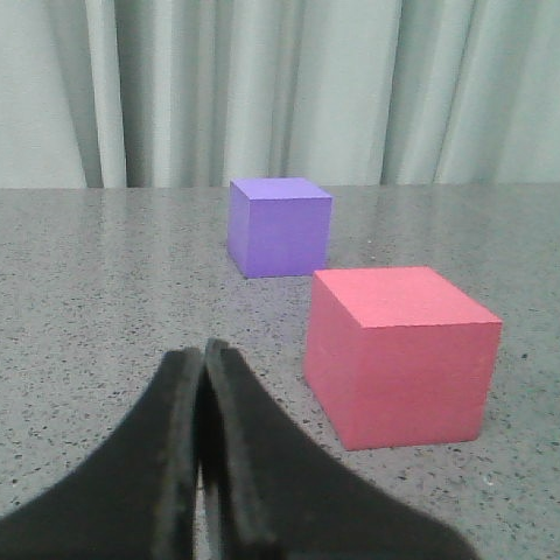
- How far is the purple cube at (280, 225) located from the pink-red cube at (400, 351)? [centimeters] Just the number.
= 18.4
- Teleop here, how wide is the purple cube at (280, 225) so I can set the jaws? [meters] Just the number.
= 0.080
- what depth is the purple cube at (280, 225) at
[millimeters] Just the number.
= 402
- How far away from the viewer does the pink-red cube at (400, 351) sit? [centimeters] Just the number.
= 22.9
